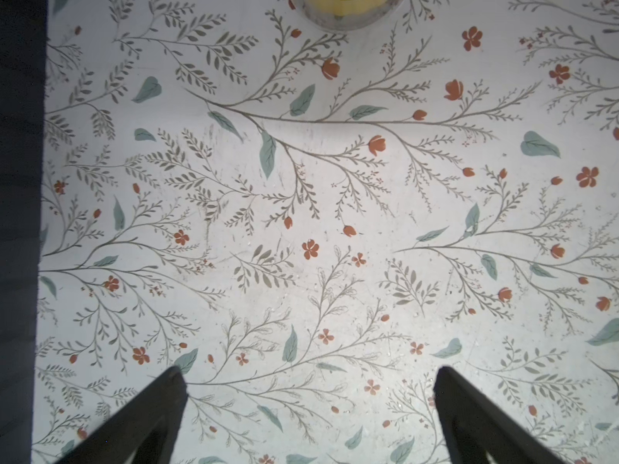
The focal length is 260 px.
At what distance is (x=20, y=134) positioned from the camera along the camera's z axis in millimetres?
278

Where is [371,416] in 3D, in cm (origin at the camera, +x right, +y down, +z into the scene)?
(5.9, 16.5, 24.8)

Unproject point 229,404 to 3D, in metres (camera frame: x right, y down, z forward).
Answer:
(-0.080, 0.164, 0.263)

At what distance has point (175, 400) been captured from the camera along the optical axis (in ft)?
0.290

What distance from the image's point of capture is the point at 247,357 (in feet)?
0.843

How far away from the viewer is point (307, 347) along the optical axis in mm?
250

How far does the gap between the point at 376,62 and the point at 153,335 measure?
1.057 feet

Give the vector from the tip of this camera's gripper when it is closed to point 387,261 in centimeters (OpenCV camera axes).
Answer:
(7.0, -2.6, 14.0)

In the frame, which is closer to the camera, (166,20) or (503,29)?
(503,29)

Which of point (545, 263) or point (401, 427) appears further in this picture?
point (401, 427)

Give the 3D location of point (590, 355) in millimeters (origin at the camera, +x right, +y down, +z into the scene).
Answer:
(240, 99, 223)

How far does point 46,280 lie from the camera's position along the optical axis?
0.275 metres

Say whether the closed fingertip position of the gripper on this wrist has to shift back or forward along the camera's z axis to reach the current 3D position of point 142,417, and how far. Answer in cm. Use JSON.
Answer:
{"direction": "back", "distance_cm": 2.4}

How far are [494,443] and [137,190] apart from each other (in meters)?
0.300

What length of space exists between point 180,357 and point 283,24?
31.1 centimetres

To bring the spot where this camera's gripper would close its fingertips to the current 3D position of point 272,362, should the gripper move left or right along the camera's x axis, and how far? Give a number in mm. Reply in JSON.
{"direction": "left", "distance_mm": 36}

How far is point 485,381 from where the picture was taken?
0.234 meters

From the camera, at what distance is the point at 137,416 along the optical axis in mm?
70

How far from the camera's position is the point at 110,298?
268 mm

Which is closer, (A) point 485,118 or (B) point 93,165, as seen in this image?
(A) point 485,118

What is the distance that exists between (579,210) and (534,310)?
85mm

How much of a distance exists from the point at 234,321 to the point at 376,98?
0.764 ft

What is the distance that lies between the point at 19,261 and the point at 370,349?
397 millimetres

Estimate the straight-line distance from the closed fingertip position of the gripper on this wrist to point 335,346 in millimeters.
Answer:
162

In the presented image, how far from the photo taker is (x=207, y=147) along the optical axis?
244 millimetres
